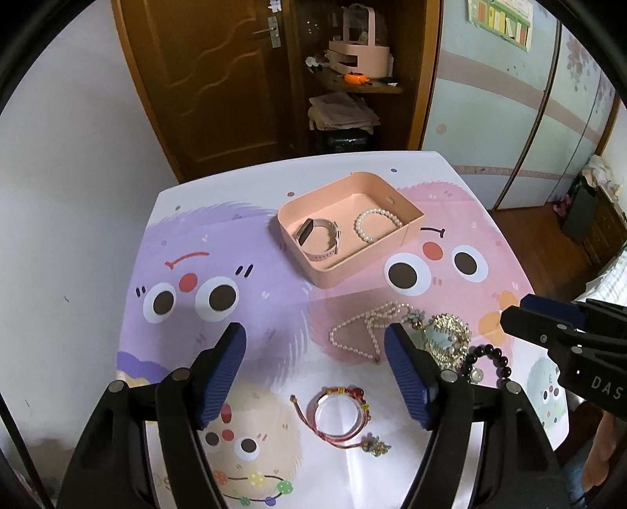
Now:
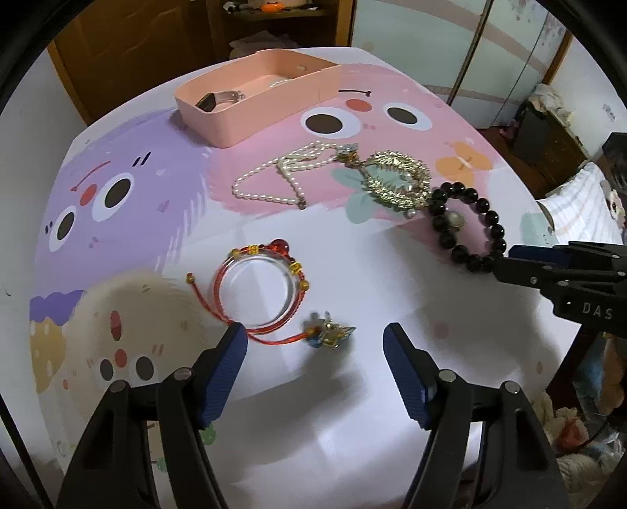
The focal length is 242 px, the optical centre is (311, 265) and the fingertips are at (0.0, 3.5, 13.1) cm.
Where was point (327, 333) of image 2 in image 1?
[375, 447]
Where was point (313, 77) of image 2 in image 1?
[401, 231]
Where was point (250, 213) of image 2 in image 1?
[340, 360]
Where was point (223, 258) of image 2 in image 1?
[318, 390]
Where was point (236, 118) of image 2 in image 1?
[337, 273]
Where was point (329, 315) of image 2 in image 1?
[378, 436]
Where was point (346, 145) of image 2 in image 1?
[416, 310]
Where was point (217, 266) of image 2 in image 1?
[313, 395]
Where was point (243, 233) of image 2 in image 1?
[334, 375]
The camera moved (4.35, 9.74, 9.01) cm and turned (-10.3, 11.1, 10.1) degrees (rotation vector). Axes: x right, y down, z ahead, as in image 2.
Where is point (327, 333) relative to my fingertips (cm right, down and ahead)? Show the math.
Same point in image 1: (375, 447)
Lens distortion: too large to triangulate
Depth ≈ 14.5 cm
Right of the camera = (x − centre x) × depth ÷ focal length = (327 − 311) × 14.5 ÷ 242 = 1.0 cm
Down from the camera = (y − centre y) × depth ÷ focal length = (333 − 265) × 14.5 ÷ 242 = 4.1 cm
Offset = (right, down, depth) − fingertips = (1.0, 4.1, 14.5) − (0.0, 3.5, 13.1) = (1.0, 0.6, 1.4) cm
Would closing now pinch that exact spot? maybe
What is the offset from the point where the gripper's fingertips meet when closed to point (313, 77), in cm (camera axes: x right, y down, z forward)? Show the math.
Same point in image 1: (401, 231)
Lens distortion: too large to triangulate
Depth ≈ 21.0 cm
Right of the camera ≈ 0.2 cm
Down from the camera ≈ -21.1 cm
Offset = (right, down, depth) − fingertips = (0.2, -21.1, 21.0) − (0.0, 3.5, 13.1) = (0.2, -24.6, 7.9) cm
Would closing now pinch that exact spot? no
